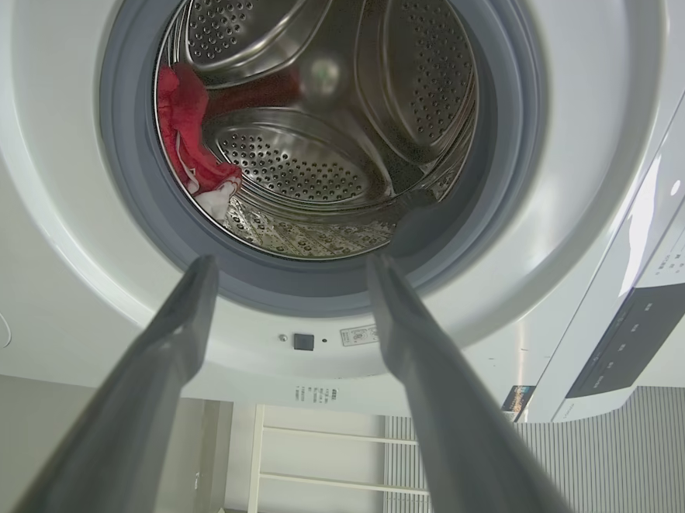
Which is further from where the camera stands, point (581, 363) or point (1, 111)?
point (581, 363)

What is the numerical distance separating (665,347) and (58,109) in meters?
0.635

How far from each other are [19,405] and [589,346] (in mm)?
807

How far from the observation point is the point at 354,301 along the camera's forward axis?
38.5 cm

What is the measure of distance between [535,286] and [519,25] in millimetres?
215

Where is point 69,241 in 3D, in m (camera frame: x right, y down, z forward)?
(-0.262, -0.014, 0.339)

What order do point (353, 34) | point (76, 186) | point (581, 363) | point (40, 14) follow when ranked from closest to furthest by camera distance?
point (40, 14) → point (76, 186) → point (581, 363) → point (353, 34)

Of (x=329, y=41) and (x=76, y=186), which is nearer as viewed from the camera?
(x=76, y=186)

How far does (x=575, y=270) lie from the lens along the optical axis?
34.8 centimetres

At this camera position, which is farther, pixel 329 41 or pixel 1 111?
pixel 329 41

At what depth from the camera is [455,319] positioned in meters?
0.396

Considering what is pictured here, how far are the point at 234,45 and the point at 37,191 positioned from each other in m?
0.417

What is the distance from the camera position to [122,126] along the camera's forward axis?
0.290 meters

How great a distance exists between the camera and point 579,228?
33.3 centimetres

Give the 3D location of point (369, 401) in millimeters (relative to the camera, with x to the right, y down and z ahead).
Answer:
(30, 165, 445)

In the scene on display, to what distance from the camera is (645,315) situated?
15.34 inches

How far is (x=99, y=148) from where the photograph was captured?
0.300 meters

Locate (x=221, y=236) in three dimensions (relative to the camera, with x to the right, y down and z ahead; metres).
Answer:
(-0.135, -0.022, 0.415)

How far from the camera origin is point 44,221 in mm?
318

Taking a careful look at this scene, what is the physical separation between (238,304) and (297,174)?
1.289ft

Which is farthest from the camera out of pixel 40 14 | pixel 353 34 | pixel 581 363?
pixel 353 34

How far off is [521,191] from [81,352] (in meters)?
0.481

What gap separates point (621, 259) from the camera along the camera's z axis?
345 millimetres
